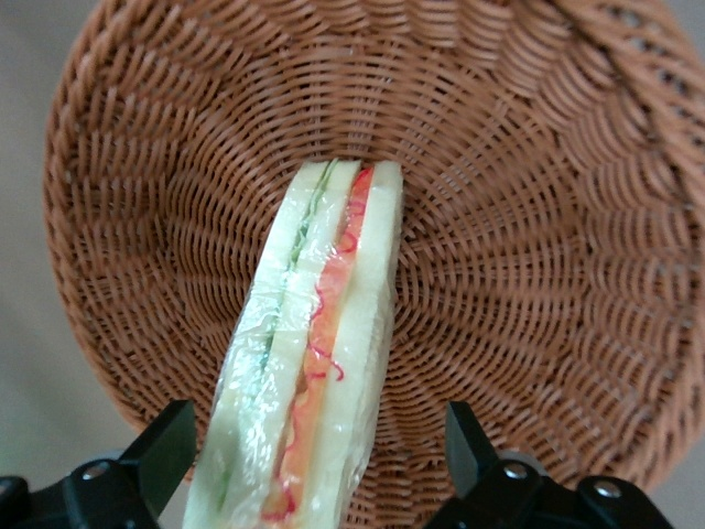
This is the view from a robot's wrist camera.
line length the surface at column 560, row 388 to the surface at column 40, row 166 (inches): 12.7
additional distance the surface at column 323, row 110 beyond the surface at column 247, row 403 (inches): 2.0
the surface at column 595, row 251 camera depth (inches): 7.2
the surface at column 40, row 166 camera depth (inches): 10.3
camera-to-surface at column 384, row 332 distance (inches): 6.2
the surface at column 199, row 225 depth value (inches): 9.1
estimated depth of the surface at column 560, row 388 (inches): 8.1
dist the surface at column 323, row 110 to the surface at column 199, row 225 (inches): 3.6
